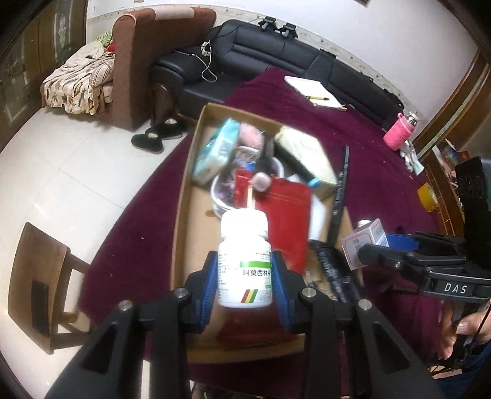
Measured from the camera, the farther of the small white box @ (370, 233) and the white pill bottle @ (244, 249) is the small white box.
